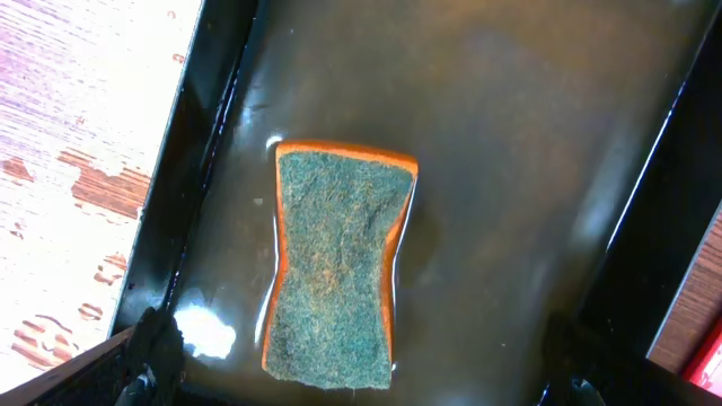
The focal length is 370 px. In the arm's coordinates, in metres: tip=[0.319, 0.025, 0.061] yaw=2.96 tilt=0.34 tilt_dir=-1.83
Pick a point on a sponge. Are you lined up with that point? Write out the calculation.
Sponge: at (336, 265)
Going straight down, the gripper lands at: (356, 284)
Offset right in the image ≈ -0.008 m
Offset up in the image ≈ 0.008 m
Image right, in the arm's axes = (cos(yaw), sin(yaw)) = (cos(2.96), sin(2.96)) = (-0.984, 0.181)
Image up, in the arm's axes = (-sin(yaw), cos(yaw)) = (-0.181, -0.984)
Move = offset right × image right + offset up × image up = -0.008 × (-0.984, 0.181) + 0.008 × (-0.181, -0.984) = (0.006, -0.009) m
Target = tip + move = (0.319, 0.025) + (0.006, -0.009) = (0.325, 0.016) m
Length of the move = √(0.006² + (-0.009)²) = 0.011 m
Lined up (within 0.02 m)? 0.011 < 0.02, so yes
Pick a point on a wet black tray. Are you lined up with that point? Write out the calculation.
Wet black tray: at (509, 169)
Going straight down, the gripper lands at: (356, 284)
Offset right in the image ≈ 0.067 m
Offset up in the image ≈ 0.042 m
Image right, in the arm's axes = (cos(yaw), sin(yaw)) = (cos(2.96), sin(2.96)) = (-0.984, 0.181)
Image up, in the arm's axes = (-sin(yaw), cos(yaw)) = (-0.181, -0.984)
Move = offset right × image right + offset up × image up = 0.067 × (-0.984, 0.181) + 0.042 × (-0.181, -0.984) = (-0.074, -0.029) m
Target = tip + move = (0.319, 0.025) + (-0.074, -0.029) = (0.245, -0.004) m
Length of the move = √((-0.074)² + (-0.029)²) = 0.079 m
Lined up (within 0.02 m)? 0.079 ≥ 0.02, so no
